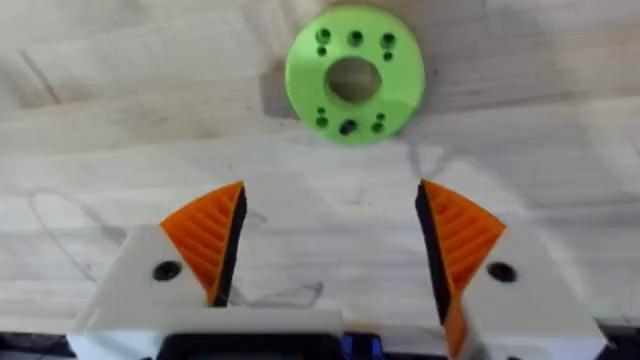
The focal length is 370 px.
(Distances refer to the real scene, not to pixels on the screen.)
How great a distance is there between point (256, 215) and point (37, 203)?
0.808 feet

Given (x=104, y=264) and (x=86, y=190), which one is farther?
(x=104, y=264)

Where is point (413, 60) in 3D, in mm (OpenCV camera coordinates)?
(53, -68, 217)

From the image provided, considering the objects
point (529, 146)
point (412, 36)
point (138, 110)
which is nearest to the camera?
point (412, 36)

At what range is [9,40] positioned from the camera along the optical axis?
0.278m

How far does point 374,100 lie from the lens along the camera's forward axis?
9.45 inches

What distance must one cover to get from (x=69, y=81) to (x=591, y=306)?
1.638 ft

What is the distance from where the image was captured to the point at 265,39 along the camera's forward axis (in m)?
0.245

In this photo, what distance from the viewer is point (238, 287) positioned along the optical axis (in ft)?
1.384

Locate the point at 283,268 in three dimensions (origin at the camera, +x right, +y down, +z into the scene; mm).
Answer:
(-44, 100, 388)

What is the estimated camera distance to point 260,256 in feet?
1.251

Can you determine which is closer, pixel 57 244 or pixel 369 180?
pixel 369 180

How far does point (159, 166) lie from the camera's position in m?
0.329

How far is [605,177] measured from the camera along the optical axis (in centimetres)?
26.3

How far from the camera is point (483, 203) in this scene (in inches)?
11.57

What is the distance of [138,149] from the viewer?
322mm

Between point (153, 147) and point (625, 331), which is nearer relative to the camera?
point (153, 147)

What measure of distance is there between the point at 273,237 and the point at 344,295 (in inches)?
4.19

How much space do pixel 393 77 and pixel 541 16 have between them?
0.089m

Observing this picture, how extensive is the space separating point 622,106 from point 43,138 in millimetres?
457

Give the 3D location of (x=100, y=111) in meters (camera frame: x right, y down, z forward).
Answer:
(-0.186, -0.053, 0.304)

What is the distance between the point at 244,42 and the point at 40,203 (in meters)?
0.310

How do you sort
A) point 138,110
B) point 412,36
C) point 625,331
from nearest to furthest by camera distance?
point 412,36
point 138,110
point 625,331
